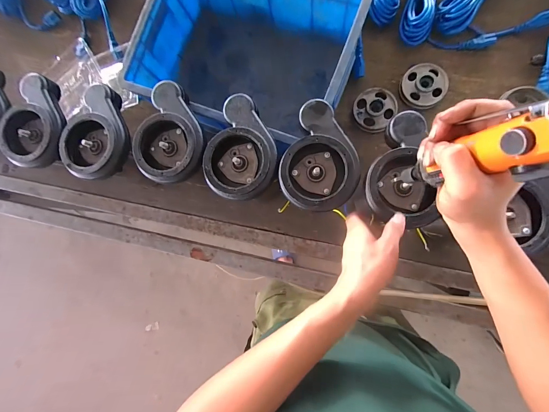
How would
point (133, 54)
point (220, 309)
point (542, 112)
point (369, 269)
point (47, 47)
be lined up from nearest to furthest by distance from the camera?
point (542, 112)
point (369, 269)
point (133, 54)
point (47, 47)
point (220, 309)

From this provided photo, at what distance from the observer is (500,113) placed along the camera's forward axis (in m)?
0.22

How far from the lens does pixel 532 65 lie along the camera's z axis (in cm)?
53.5

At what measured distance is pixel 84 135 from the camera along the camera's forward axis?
49.1 centimetres

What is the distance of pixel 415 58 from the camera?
23.42 inches

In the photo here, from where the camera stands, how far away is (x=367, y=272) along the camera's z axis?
12.22 inches

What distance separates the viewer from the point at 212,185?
1.407 ft

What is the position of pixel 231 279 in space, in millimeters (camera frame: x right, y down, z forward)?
(-230, 398, 1439)

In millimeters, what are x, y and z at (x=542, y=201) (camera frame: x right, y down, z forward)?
(359, -6, 358)

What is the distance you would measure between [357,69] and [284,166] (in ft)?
1.07

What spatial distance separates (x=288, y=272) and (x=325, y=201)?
24.1cm

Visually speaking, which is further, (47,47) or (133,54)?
(47,47)

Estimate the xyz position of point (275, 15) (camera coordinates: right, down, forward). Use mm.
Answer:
(2, -417, 585)

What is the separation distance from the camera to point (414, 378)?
33.6 centimetres

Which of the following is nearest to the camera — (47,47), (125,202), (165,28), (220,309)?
(165,28)

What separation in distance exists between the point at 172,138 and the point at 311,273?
1.266 ft

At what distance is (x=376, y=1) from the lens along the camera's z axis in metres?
0.56

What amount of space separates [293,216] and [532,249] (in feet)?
1.25

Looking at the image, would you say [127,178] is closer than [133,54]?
No

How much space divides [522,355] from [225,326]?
53.99 inches

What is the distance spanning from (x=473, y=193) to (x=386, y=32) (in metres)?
0.54

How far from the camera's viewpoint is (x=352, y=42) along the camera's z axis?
45.8cm

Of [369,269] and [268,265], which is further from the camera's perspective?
[268,265]
